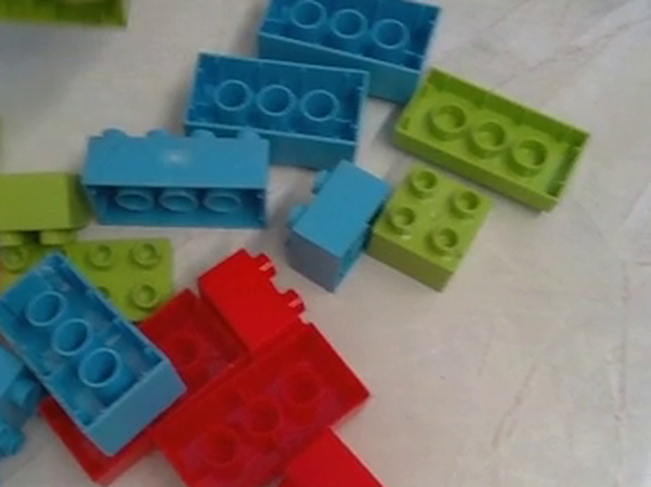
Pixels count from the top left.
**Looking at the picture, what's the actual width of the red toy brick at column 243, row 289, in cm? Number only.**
2

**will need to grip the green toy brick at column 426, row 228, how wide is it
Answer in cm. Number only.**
3

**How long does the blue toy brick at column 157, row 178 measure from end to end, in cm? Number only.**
6

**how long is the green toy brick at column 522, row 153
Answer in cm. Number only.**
6

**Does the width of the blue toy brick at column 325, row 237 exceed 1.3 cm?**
Yep.

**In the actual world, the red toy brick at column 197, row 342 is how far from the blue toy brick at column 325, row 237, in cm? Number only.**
5

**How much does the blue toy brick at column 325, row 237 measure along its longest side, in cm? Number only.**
4

